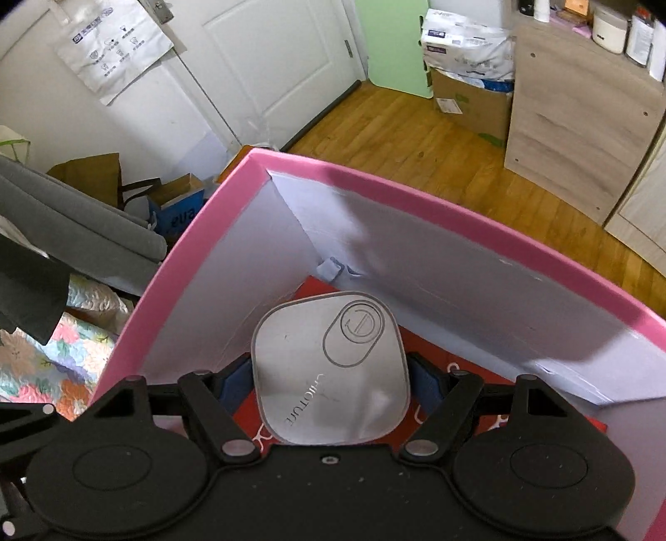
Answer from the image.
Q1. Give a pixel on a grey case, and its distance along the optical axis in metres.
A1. (331, 368), 0.120 m

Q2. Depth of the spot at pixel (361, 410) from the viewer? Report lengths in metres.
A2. about 0.112 m

